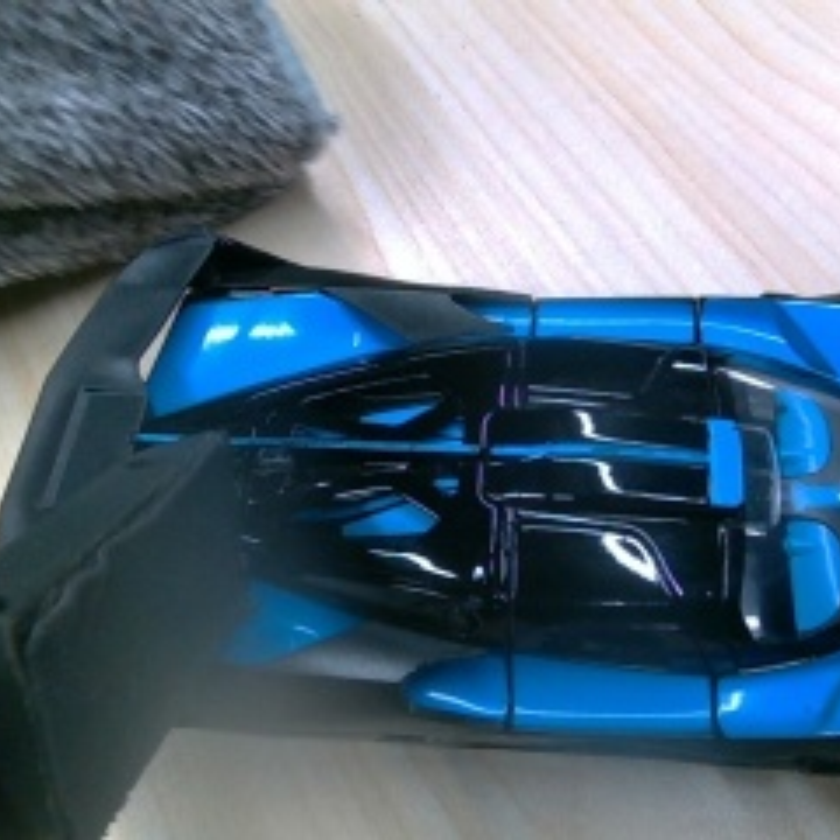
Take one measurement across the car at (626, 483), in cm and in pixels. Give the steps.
Real span ≈ 6.4 cm
Edges: (605, 748), (642, 298)
Apparent span = √((642 - 605)² + (748 - 298)²) = 452 px
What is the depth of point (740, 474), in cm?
9.2
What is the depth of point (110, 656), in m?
0.060
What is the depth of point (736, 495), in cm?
9.1
